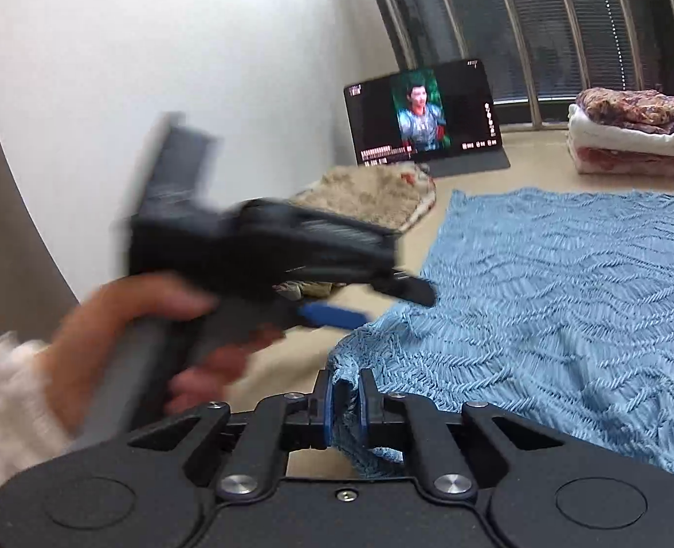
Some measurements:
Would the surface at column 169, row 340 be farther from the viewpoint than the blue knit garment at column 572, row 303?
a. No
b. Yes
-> a.
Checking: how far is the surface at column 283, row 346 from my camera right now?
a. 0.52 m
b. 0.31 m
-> b.
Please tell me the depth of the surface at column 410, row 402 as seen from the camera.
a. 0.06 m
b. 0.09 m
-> b.
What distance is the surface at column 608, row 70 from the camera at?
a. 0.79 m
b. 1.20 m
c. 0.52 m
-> c.
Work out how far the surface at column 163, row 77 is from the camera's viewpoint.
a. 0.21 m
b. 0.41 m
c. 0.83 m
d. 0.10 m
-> b.
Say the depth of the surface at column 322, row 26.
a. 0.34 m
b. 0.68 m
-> b.
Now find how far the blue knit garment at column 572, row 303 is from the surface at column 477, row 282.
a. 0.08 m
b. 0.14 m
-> a.
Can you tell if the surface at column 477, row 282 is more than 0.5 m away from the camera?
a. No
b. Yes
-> a.
